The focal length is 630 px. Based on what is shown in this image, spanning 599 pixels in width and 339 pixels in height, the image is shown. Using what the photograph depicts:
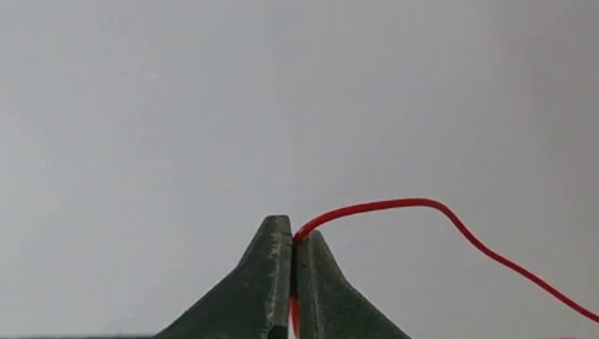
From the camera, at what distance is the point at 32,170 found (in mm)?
529

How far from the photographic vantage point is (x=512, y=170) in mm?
486

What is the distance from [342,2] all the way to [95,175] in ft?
0.810

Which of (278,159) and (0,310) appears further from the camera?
(0,310)

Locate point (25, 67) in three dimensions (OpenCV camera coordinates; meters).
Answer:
(-0.228, -0.085, 0.518)

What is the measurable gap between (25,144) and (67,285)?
125mm

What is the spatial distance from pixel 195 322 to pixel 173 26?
44.1 centimetres

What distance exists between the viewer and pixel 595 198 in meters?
0.482

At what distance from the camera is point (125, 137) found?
516mm

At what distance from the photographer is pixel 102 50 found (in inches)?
20.01

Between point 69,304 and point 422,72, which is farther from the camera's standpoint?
point 69,304

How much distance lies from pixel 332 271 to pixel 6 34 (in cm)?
49.3

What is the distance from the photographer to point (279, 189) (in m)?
0.508

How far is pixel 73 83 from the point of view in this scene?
1.689ft

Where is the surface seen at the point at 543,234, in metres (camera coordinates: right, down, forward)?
(0.190, 0.051, 0.491)

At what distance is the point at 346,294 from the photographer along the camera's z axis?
97mm
